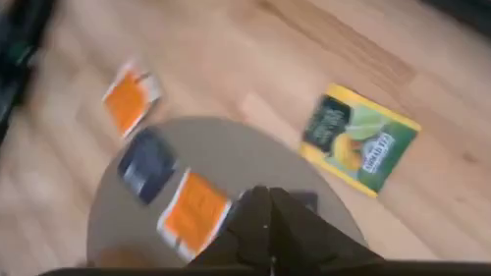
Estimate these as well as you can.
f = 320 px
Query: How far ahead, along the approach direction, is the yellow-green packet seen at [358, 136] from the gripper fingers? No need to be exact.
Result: 6 in.
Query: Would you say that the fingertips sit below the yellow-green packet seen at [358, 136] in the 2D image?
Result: Yes.
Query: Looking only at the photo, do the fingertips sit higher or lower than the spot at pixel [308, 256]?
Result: Higher.
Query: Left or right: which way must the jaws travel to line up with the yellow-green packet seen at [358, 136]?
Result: Right.
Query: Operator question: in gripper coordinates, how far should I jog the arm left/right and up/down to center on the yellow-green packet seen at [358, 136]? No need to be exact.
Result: Right: 3 in; down: 1 in.
